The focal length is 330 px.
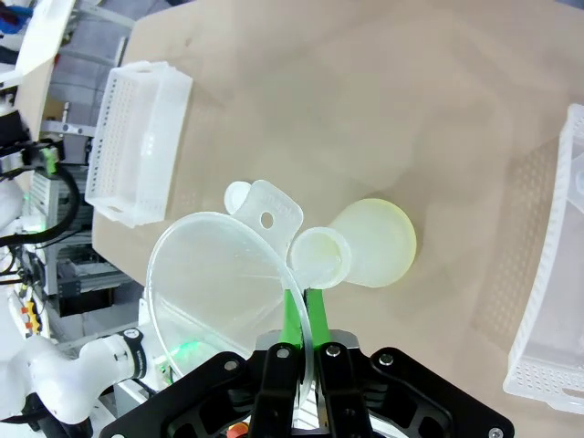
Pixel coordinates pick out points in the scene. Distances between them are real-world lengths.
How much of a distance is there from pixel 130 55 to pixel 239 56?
0.36 m

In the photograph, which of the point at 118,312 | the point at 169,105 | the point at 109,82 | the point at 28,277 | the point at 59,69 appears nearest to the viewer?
the point at 169,105

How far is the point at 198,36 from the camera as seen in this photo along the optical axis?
527 mm

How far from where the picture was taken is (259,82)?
1.524 feet

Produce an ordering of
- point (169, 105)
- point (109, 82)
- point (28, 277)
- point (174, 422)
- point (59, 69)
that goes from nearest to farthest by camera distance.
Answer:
point (174, 422), point (169, 105), point (109, 82), point (28, 277), point (59, 69)

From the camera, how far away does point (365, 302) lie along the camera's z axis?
0.40 m

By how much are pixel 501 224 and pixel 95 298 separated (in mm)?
2660

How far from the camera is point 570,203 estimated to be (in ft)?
0.91

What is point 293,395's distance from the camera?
8.5cm

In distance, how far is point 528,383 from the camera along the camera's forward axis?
254 millimetres

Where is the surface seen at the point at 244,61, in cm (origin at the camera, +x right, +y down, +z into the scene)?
(-8.3, -26.0, 47.8)

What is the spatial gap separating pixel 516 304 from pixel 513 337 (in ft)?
0.13

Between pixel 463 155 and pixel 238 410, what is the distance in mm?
349

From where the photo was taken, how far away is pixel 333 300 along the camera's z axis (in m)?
0.42

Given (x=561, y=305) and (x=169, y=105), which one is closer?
(x=561, y=305)

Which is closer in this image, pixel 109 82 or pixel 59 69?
pixel 109 82

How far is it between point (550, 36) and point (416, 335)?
1.365 ft

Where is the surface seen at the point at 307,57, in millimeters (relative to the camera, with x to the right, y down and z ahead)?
(17, -237, 425)

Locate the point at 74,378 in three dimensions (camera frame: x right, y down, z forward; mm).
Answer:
(-424, 294, 480)

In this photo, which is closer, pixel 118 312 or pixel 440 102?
pixel 440 102

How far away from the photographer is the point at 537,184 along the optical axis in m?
0.30

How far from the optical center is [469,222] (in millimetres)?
337

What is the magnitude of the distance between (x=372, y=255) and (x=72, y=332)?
327.9cm
